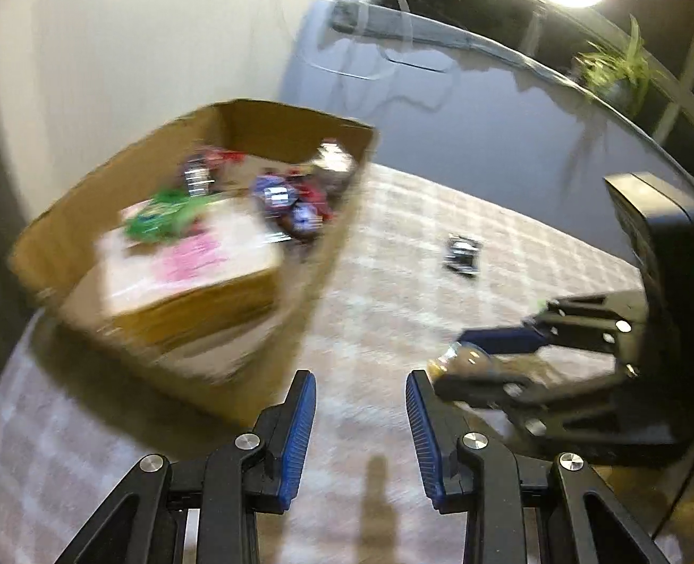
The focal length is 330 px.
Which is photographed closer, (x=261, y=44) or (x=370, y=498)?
(x=370, y=498)

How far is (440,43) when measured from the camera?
1.745 feet

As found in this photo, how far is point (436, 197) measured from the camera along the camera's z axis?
327 mm

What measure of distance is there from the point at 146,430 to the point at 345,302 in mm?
143

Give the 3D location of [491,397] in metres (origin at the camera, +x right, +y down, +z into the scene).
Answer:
(0.069, 0.055, 0.138)

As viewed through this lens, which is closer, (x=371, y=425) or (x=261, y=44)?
(x=371, y=425)

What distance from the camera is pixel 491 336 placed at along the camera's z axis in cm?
18.2

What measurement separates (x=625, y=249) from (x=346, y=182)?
998mm

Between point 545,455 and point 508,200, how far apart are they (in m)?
0.791

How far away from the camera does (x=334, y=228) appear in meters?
0.162

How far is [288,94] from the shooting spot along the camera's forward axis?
24.52 inches

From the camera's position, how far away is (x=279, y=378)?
0.153 metres

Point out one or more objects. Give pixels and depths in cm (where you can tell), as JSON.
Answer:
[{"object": "cardboard box", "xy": [314, 283]}, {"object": "plant", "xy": [617, 70]}, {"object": "dark wrapped snack", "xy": [463, 256], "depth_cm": 25.9}, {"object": "flat pink-and-white pack", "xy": [192, 256], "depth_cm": 16.1}]

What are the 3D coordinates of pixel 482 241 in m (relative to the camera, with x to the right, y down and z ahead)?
(0.129, -0.039, 0.292)

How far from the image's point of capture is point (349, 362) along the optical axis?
0.181 m

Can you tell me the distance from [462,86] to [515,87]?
0.122 m

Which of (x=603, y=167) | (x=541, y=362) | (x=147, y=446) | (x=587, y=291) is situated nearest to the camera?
(x=147, y=446)

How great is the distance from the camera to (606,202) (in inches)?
26.53
